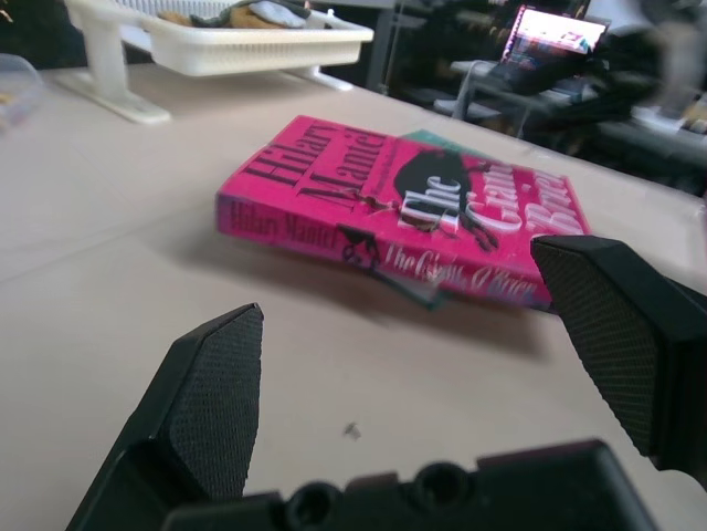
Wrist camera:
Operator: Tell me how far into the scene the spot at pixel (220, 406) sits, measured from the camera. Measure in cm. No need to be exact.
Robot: Approximately 8 cm
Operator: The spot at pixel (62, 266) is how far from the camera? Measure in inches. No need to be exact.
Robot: Approximately 9 in
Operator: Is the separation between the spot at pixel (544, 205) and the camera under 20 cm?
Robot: Nope
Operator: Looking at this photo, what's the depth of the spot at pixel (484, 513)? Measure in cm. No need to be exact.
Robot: Approximately 5 cm
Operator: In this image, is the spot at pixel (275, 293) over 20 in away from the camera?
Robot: Nope
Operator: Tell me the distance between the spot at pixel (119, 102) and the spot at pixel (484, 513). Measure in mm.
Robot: Approximately 512 mm
